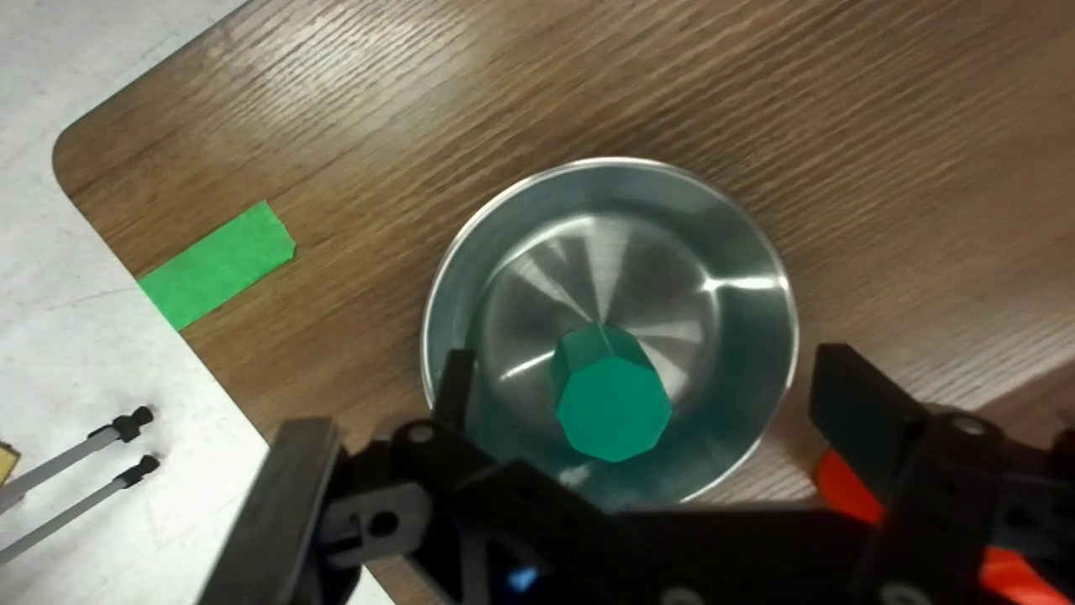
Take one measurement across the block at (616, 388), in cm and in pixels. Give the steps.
Real span ≈ 3.4 cm
Edge pixels: (556, 413), (656, 372)
Apparent span = √((656 − 556)² + (413 − 372)²) = 108 px
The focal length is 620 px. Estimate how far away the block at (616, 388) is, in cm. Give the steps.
Distance from the camera = focal length × real span / apparent span = 620 × 3.4 / 108 = 19.5 cm
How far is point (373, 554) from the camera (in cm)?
11.3
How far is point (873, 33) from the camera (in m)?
0.22
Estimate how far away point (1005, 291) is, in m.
0.25
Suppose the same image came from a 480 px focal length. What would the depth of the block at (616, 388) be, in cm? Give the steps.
Distance from the camera = focal length × real span / apparent span = 480 × 3.4 / 108 = 15.1 cm
